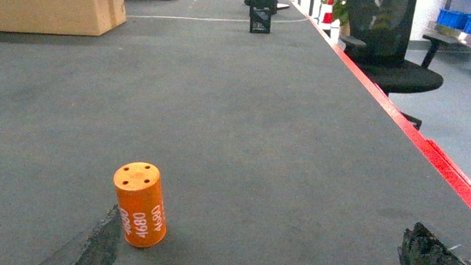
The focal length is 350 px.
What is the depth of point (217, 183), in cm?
46.0
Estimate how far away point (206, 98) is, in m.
0.725
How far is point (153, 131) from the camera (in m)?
0.587
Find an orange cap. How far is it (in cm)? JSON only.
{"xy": [140, 204], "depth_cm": 33.0}
